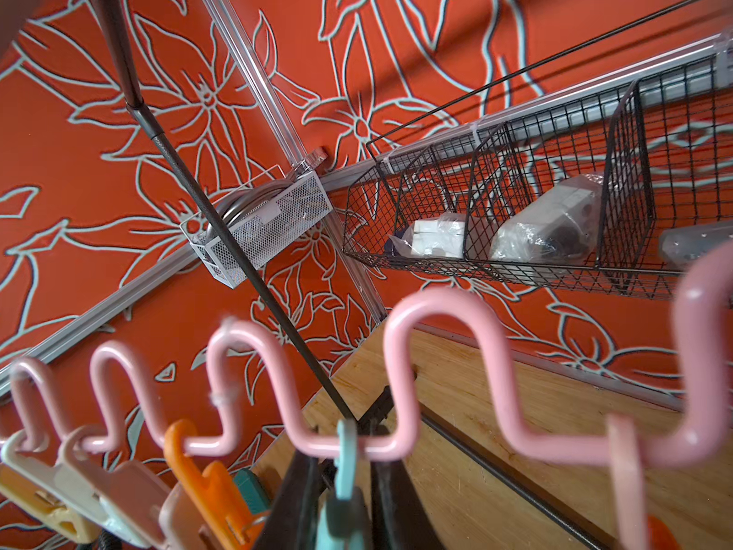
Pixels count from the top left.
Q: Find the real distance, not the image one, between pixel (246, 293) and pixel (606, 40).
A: I'd say 67.9 cm.
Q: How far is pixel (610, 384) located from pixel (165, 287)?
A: roughly 78.5 cm
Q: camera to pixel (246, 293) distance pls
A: 68.9 cm from the camera.
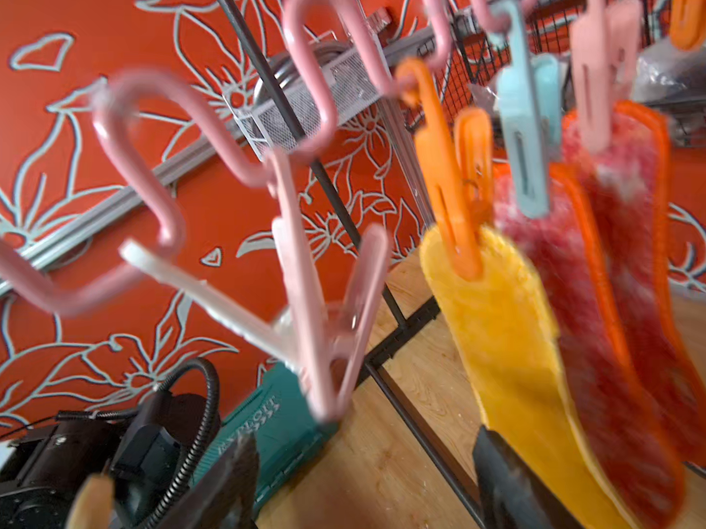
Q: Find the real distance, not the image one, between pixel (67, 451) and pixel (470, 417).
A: I'd say 44.5 cm.
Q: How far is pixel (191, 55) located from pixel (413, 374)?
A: roughly 62.3 cm
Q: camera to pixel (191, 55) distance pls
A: 56.7 cm from the camera.
